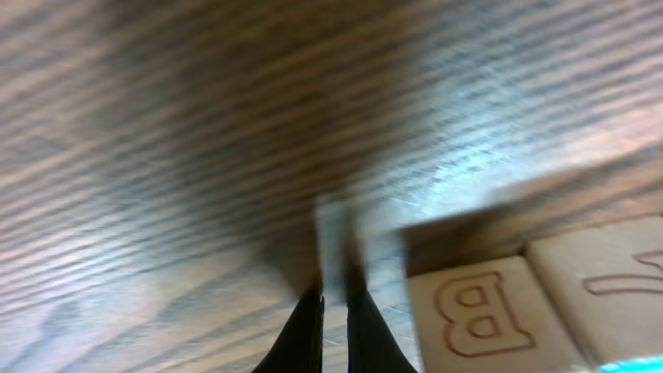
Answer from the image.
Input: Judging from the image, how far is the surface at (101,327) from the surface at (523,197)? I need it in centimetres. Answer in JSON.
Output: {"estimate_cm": 13.0}
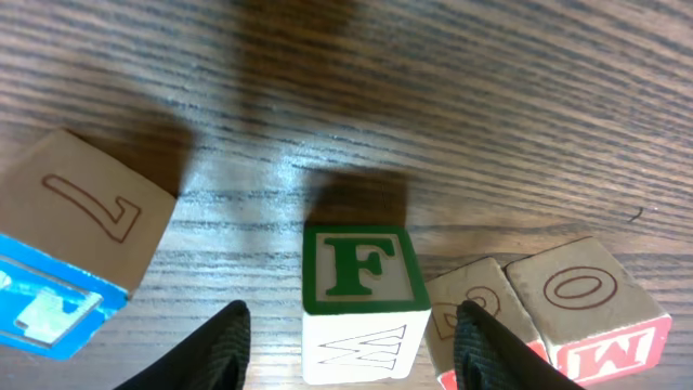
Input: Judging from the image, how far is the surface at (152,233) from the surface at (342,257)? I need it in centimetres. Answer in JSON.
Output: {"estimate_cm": 4.5}
